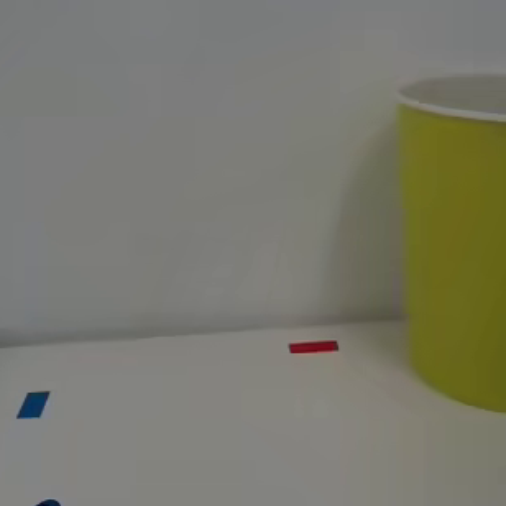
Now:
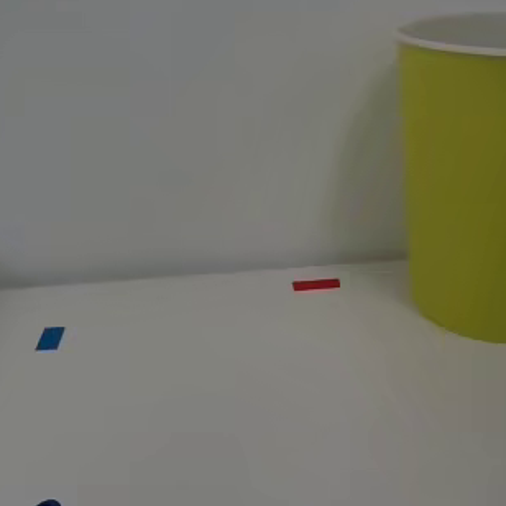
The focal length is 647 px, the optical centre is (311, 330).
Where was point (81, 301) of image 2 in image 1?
[68, 361]
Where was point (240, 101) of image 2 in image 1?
[237, 159]
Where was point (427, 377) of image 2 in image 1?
[429, 449]
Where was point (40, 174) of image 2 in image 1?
[30, 231]
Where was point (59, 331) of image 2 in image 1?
[44, 395]
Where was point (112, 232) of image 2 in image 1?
[103, 290]
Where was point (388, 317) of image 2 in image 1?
[387, 383]
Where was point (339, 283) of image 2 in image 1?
[336, 345]
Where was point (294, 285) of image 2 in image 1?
[291, 346]
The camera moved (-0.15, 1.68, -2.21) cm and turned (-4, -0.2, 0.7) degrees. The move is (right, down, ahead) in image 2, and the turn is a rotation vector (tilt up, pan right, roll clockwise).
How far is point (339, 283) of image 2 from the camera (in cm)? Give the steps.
In image 1: (336, 345)
Lens distortion: small
With the camera's turn undone = (336, 345) rotated by (4, 0.2, -0.7) degrees = (338, 299)
Disparity in y = 299 - 283 = 16 px
Pixels from centre = 299 - 330 = -31 px
Depth = (focal length · move down - pixels from centre · move ahead) / disparity = (647 · 1.68 - (-31) · (-2.21)) / 16 = (1086.96 - 68.51) / 16 = 1018.45 / 16 = 63.7 cm
